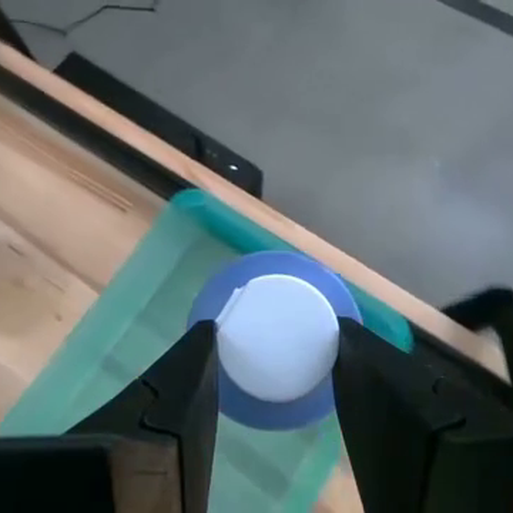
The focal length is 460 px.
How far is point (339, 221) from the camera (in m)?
1.27
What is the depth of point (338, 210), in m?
1.28
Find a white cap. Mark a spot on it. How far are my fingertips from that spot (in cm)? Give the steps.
Where the fingertips would meet: at (279, 334), depth ~ 10.9 cm
White cap: at (278, 329), depth ~ 9.9 cm
Ahead = object depth - fingertip depth = 9.9 - 10.9 = -1.0 cm
Right of the fingertips ~ -0.1 cm
Down from the fingertips ~ -0.3 cm
Straight-line distance = sqrt(ahead**2 + right**2 + down**2) = sqrt((-1.0)**2 + (-0.1)**2 + (-0.3)**2) = 1.0 cm
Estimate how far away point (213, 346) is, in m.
0.09
